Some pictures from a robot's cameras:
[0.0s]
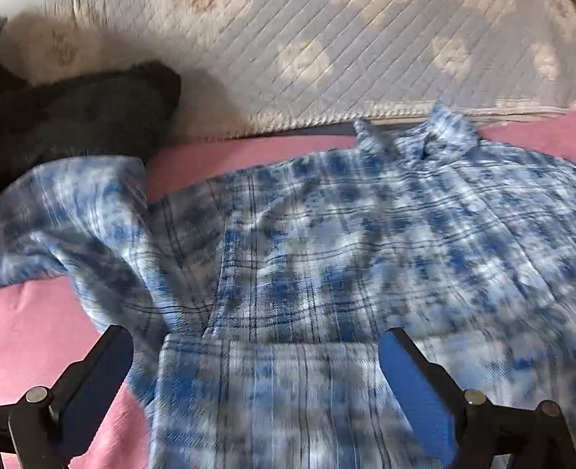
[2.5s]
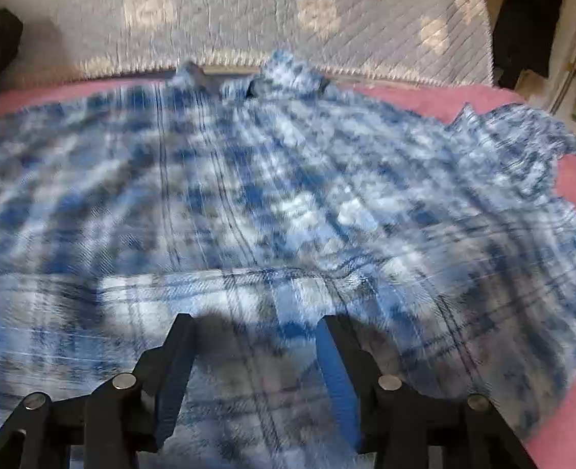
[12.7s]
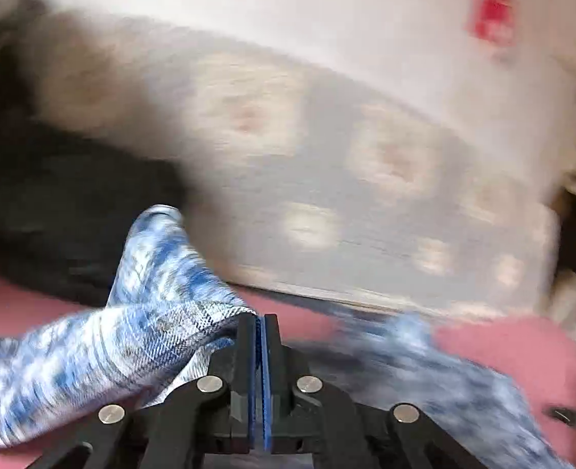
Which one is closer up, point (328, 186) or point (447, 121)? point (328, 186)
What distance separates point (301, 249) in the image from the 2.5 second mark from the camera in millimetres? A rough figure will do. 180 millimetres
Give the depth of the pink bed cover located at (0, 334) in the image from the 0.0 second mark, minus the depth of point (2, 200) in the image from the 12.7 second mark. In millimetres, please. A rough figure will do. -40 millimetres
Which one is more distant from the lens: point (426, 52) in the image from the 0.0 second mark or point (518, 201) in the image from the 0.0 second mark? point (426, 52) in the image from the 0.0 second mark
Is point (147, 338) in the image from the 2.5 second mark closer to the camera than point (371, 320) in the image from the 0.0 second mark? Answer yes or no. yes
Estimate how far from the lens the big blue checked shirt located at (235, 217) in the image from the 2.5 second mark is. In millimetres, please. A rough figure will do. 192 millimetres
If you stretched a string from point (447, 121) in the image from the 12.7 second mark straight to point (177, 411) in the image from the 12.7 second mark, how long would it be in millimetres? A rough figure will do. 782 millimetres
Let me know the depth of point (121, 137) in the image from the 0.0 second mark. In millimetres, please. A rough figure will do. 327 millimetres
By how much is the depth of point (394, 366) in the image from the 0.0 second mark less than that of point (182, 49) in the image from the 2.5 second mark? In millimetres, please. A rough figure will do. 300 millimetres
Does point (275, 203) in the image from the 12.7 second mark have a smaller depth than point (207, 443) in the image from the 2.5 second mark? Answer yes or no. no
